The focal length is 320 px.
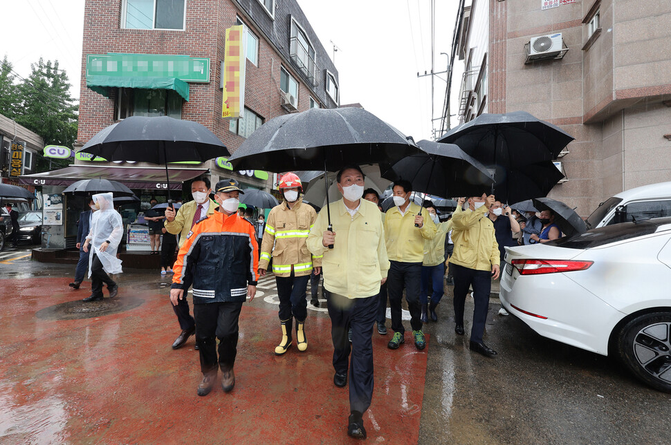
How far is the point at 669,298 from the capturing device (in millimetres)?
2846

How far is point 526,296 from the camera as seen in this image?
3461 millimetres

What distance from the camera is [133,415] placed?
2.51m

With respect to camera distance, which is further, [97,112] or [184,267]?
[97,112]

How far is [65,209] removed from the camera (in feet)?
34.6

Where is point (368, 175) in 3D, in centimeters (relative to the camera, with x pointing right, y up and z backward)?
(49, 71, -475)

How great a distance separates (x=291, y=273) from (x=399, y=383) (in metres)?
1.60

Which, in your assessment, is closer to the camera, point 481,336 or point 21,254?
point 481,336

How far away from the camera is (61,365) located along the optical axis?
3344mm

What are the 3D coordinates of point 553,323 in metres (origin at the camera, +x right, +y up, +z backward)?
(2.24, -1.04, -3.26)

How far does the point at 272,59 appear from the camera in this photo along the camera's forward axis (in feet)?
54.2

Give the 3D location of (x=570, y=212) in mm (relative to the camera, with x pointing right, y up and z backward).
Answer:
(3167, 135, -4289)

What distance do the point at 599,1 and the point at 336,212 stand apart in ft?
39.3

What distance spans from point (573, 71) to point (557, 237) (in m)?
8.68

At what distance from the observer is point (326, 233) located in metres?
2.54

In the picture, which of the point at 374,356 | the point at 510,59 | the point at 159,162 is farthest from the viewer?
the point at 510,59

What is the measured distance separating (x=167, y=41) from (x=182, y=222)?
11.5 metres

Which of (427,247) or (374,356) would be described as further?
(427,247)

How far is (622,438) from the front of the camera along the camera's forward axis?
232cm

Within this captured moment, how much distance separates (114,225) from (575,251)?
22.8 ft

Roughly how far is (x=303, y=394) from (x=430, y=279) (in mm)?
3116

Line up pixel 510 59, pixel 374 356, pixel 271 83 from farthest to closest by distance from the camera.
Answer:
pixel 271 83 → pixel 510 59 → pixel 374 356

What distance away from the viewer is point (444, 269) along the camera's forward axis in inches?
213
